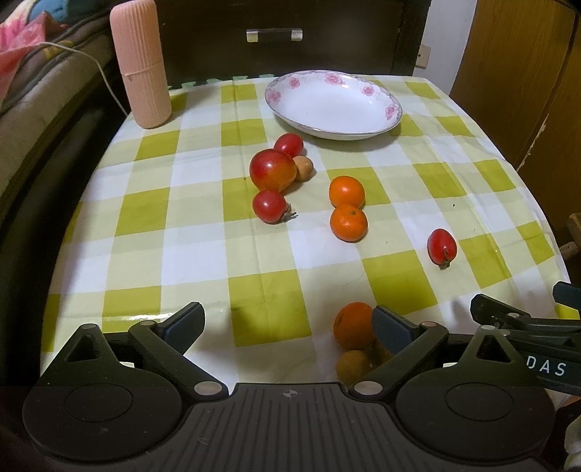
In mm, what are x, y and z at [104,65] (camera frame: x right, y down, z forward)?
(-296, -287, 285)

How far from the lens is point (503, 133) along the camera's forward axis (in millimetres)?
608

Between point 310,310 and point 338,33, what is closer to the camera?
point 310,310

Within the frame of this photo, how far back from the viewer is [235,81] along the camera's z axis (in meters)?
0.392

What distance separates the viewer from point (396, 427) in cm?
4.6

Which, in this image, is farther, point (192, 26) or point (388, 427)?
point (192, 26)

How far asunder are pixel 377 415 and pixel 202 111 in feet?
1.322

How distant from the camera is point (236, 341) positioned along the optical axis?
182mm

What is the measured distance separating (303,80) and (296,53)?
0.276ft

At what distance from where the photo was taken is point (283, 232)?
23.8cm

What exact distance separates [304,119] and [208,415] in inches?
13.49

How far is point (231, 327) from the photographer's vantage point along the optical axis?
0.187 meters

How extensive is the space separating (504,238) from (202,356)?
329 millimetres

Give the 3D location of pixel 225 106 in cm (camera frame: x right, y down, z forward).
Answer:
(-9.4, -20.2, 35.2)

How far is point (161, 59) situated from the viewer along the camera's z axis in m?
0.256

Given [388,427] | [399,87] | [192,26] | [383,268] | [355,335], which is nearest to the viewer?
[388,427]

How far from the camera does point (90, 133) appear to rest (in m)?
0.291

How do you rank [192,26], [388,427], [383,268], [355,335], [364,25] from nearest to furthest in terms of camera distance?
1. [388,427]
2. [355,335]
3. [383,268]
4. [192,26]
5. [364,25]

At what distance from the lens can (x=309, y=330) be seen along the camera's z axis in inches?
7.48

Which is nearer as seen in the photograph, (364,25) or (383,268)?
(383,268)

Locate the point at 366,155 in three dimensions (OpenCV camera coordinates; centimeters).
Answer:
(9.0, -10.6, 30.2)

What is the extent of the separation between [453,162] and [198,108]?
1.213 feet
